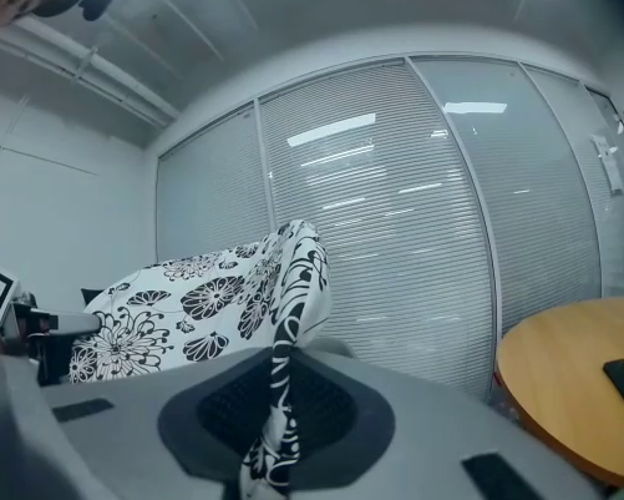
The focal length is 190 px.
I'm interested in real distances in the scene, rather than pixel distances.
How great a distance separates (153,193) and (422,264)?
1156 mm

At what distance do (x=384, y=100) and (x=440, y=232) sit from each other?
42.7 centimetres

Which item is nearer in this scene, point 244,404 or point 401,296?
point 244,404

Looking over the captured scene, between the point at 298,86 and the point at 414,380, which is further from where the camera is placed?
the point at 298,86

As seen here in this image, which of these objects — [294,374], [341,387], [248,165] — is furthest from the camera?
[248,165]

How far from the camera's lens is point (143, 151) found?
2.414ft

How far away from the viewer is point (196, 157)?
655 millimetres

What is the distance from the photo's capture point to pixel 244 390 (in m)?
0.07

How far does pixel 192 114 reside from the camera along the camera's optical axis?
64.8 cm

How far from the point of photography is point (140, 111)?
1.967ft

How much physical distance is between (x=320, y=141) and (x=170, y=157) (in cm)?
70.9

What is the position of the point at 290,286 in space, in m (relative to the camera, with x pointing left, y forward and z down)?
(0.013, 0.113, 0.022)

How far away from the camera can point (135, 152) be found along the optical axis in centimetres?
72.2

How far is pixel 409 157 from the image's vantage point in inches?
19.51

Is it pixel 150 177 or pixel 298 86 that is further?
pixel 150 177

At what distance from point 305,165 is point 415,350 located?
69.1 centimetres

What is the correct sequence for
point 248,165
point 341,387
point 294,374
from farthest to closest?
point 248,165
point 294,374
point 341,387

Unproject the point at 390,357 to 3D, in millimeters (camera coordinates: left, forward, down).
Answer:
(-269, 557, 351)

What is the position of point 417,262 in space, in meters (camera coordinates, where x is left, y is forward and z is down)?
(-0.311, 0.523, 0.033)

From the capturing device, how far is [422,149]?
48.3cm

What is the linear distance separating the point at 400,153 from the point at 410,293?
0.41 meters

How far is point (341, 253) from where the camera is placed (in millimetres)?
565

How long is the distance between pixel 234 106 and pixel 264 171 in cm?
31.7
